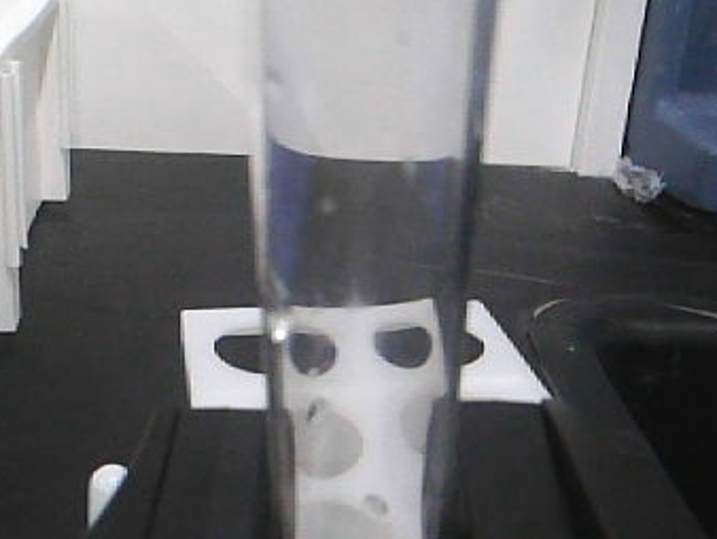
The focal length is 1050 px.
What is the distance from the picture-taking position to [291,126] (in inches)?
3.52

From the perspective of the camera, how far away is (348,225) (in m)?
0.091

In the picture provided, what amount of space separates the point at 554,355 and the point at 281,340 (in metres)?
0.354

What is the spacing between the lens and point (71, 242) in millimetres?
501

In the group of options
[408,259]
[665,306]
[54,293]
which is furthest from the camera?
[665,306]

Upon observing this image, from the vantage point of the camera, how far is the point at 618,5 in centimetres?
60.4

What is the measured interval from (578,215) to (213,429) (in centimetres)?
50.9

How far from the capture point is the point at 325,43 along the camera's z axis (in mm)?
86

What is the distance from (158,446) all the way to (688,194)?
0.510 m

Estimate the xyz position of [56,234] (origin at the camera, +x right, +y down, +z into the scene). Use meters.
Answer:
(-0.145, -0.017, 0.507)

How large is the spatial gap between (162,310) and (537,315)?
0.542 ft

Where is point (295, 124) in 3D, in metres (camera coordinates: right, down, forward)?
(-0.005, -0.012, 0.089)

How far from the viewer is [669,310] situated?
484 millimetres

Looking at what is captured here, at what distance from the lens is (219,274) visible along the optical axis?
1.607ft

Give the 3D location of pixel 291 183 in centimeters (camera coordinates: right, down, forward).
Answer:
(-0.6, -0.7, 9.1)

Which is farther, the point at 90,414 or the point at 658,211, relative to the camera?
the point at 658,211

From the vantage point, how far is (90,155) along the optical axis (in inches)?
24.03

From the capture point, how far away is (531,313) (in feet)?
1.560

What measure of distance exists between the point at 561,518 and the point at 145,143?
0.557 meters

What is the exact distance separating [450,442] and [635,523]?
0.73 inches

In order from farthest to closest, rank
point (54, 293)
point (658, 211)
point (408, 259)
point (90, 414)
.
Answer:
1. point (658, 211)
2. point (54, 293)
3. point (90, 414)
4. point (408, 259)

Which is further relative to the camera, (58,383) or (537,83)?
(537,83)

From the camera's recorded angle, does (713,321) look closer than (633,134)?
Yes
